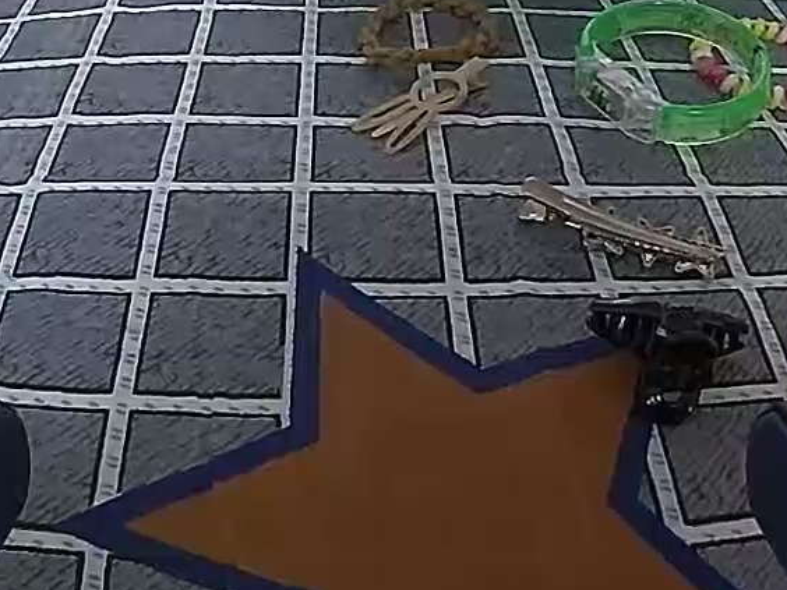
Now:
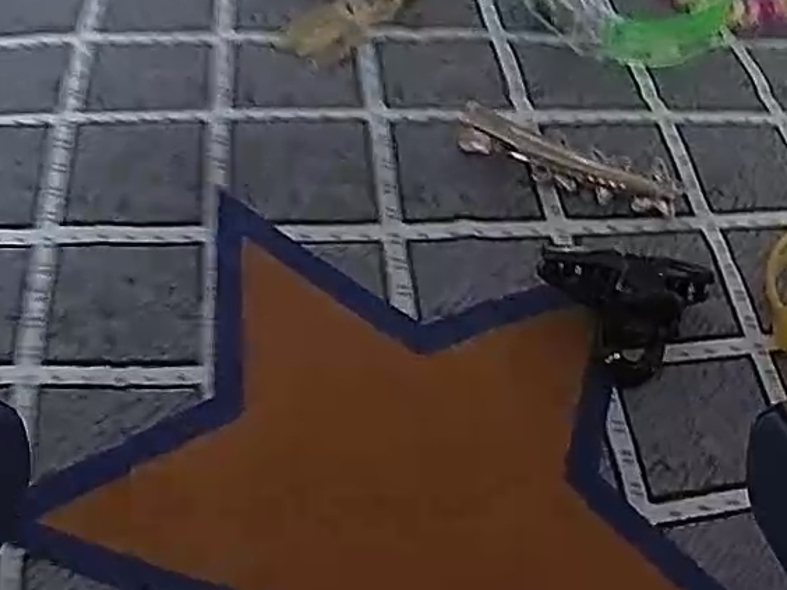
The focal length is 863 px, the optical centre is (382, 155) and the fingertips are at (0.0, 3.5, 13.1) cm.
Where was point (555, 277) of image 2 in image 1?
[602, 328]
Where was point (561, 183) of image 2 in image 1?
[610, 248]
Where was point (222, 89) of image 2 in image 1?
[304, 165]
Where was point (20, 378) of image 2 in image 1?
[115, 405]
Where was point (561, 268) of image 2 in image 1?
[607, 318]
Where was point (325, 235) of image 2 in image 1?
[396, 291]
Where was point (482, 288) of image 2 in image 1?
[536, 338]
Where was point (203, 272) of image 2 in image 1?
[284, 320]
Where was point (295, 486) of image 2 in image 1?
[361, 502]
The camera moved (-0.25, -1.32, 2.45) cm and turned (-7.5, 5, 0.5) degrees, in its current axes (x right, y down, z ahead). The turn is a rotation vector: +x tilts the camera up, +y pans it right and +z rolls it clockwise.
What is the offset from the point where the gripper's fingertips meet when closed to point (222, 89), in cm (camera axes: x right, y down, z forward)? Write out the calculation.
Same point in image 1: (304, 165)
Lens distortion: small
With the camera's turn undone = (304, 165) rotated by (7.5, -5, -0.5) degrees = (226, 52)
Parallax in y = 52 − 89 = -37 px
Pixels from centre = 52 − 155 = -103 px
Depth = (focal length × move down − pixels from centre × move ahead) ÷ parallax = (863 × (-1.32) − (-103) × 2.45) ÷ (-37) = (-1139.16 − (-252.35)) ÷ (-37) = -886.81 ÷ (-37) = 24.0 cm
Right of the camera = (x − centre x) × depth ÷ focal length = (222 − 382) × 24.0 ÷ 863 = -4.4 cm
Down from the camera = (y − centre y) × depth ÷ focal length = (89 − 155) × 24.0 ÷ 863 = -1.8 cm
Offset = (right, down, depth) − fingertips = (-4.4, -1.8, 24.0) − (0.0, 3.5, 13.1) = (-4.4, -5.3, 10.9) cm
Between the fingers? no
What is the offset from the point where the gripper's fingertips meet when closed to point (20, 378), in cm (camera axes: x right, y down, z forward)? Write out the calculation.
Same point in image 1: (115, 405)
Lens distortion: large, but it mostly cancels out here
With the camera's turn undone = (115, 405) rotated by (7.5, -5, -0.5) degrees = (41, 295)
Parallax in y = 295 − 378 = -83 px
Pixels from centre = 295 − 155 = 140 px
Depth = (focal length × move down − pixels from centre × move ahead) ÷ parallax = (863 × (-1.32) − 140 × 2.45) ÷ (-83) = (-1139.16 − 343) ÷ (-83) = -1482.16 ÷ (-83) = 17.9 cm
Right of the camera ≈ -8.2 cm
Down from the camera ≈ 5.0 cm
Offset = (right, down, depth) − fingertips = (-8.2, 5.0, 17.9) − (0.0, 3.5, 13.1) = (-8.2, 1.5, 4.8) cm
Between the fingers? no
